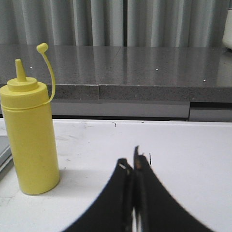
**Question:** How far to the left or right of where the gripper is pointing is the seasoning bottle at pixel (30, 135)? [centimeters]
**Answer:** 14 cm to the left or so.

**Question:** What's the approach-axis offset to the seasoning bottle at pixel (30, 135) from the fingertips? [centimeters]
**Answer:** About 19 cm, forward only.

